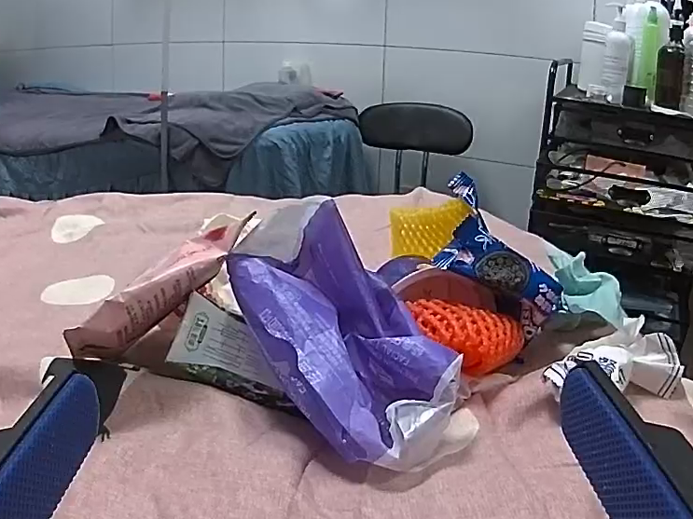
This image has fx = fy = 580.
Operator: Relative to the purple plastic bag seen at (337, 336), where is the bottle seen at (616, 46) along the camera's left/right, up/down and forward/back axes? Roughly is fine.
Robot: 0.57 m to the right, 0.39 m up and 0.74 m forward
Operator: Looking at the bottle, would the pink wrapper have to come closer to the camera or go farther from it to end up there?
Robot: farther
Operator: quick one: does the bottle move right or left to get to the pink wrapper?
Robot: left
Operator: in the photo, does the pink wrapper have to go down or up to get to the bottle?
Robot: up
